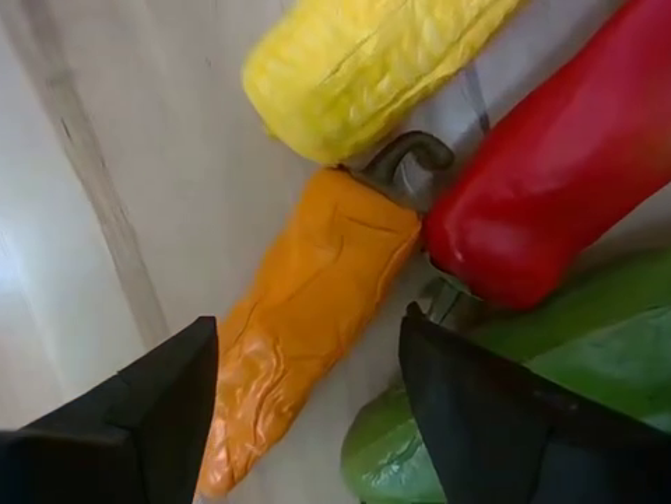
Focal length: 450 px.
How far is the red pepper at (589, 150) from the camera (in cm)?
9.9
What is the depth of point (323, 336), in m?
0.121
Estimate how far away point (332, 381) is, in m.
0.153
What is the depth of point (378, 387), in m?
0.150
